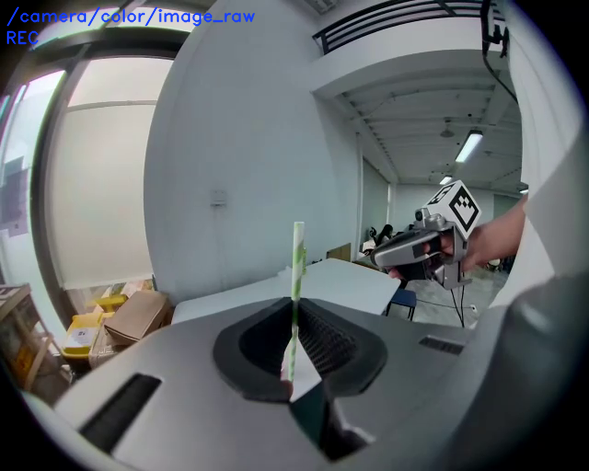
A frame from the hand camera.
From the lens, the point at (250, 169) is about 77.8 cm away.
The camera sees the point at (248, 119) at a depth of 70.1 cm.
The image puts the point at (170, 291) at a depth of 53.0 cm.
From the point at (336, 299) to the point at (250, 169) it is 86.0 cm.
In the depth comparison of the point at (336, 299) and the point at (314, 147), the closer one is the point at (336, 299).
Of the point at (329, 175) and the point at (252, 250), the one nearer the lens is the point at (252, 250).
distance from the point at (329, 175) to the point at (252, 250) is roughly 109.4 cm
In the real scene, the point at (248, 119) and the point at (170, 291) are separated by 107.4 cm, point to point.
